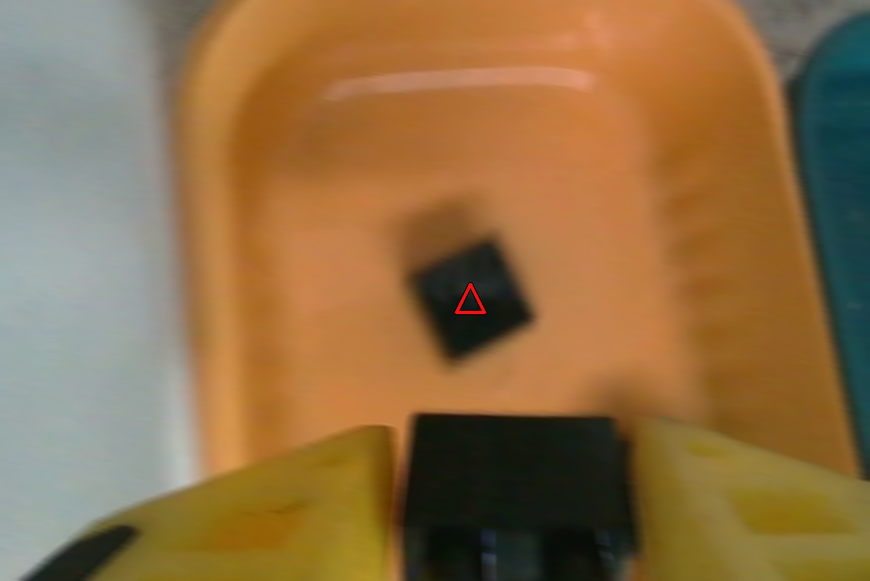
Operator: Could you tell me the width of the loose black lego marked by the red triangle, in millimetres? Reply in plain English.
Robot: roughly 30 millimetres
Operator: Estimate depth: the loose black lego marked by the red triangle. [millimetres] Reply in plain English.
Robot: About 195 millimetres.
